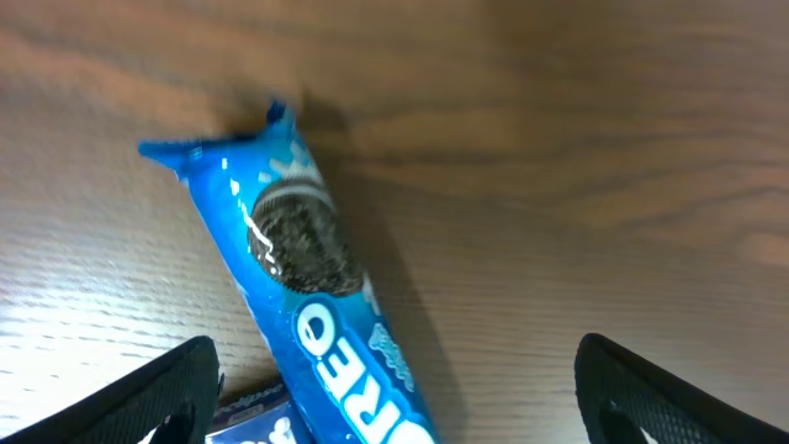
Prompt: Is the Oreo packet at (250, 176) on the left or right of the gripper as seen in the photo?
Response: left

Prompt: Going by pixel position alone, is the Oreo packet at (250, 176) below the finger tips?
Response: no

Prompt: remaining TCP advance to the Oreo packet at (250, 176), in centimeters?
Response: 4.9 centimeters

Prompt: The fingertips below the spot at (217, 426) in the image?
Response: no

